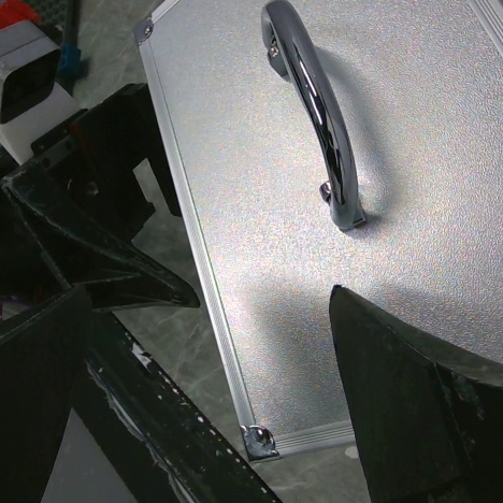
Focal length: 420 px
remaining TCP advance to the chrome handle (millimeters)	62
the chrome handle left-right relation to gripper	right
